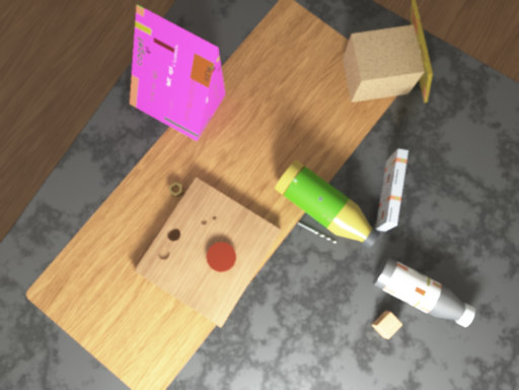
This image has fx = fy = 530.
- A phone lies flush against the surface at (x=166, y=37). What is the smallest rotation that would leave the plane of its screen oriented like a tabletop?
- About 61°
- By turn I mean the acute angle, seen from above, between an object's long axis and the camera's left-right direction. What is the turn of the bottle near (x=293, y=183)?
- About 37°
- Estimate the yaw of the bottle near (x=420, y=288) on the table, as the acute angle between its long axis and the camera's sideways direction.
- About 28°
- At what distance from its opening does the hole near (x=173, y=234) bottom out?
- About 1.5 centimeters
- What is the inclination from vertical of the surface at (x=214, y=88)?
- About 0°
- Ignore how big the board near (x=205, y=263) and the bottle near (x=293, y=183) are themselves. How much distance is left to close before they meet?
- About 4.2 centimeters
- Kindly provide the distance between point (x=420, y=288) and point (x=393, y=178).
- About 15.9 centimeters
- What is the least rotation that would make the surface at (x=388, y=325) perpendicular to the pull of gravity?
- About 0°
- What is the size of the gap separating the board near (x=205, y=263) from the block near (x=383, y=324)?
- About 18.4 centimeters
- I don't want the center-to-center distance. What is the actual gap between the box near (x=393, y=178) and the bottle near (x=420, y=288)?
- About 4.0 centimeters
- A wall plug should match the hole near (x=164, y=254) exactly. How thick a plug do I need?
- About 1.6 centimeters
